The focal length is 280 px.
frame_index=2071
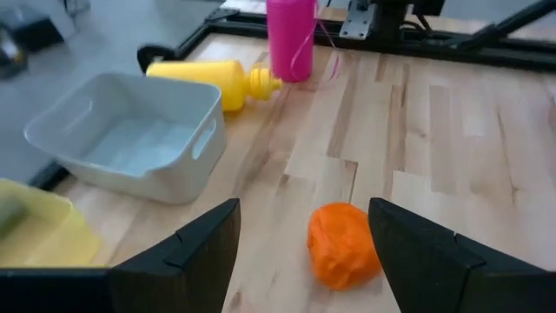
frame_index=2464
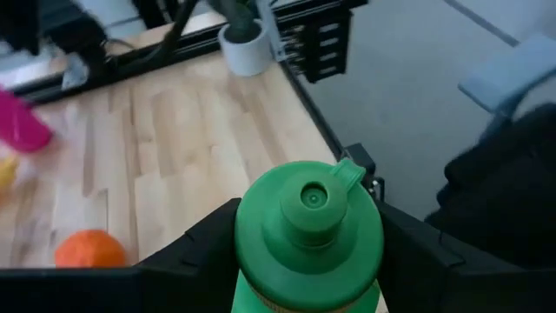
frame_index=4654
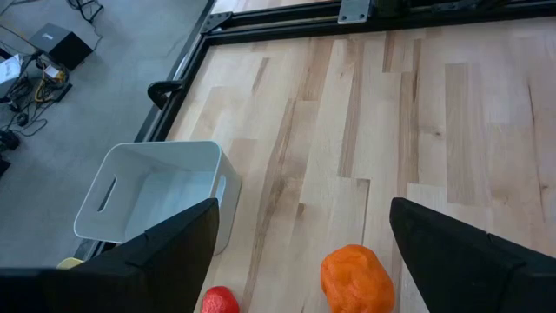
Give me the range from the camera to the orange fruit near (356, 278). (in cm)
Its depth is about 25.6 centimeters.
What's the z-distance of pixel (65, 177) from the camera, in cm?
Estimated at 193.8 centimeters.
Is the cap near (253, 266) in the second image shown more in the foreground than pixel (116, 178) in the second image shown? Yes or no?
Yes
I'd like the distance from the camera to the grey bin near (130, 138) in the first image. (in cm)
About 40.2 centimeters from the camera.
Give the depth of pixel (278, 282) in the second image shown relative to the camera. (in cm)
About 7.7 centimeters from the camera.
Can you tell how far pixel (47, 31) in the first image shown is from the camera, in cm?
That's 241.8 centimeters.
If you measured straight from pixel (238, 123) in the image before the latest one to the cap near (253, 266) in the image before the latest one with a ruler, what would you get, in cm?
roughly 44.7 centimeters
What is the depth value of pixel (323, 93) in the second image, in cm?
175.1 centimeters from the camera.
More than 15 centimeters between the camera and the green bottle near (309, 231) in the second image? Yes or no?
No
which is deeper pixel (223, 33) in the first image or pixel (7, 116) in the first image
That's pixel (7, 116) in the first image.
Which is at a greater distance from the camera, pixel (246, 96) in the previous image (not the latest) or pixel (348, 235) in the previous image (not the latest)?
Pixel (246, 96) in the previous image (not the latest), I'd say.
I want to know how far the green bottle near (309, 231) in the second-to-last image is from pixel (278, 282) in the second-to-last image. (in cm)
I'd say 1.9 centimeters.
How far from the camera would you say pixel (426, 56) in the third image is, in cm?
It's about 42.6 centimeters away.
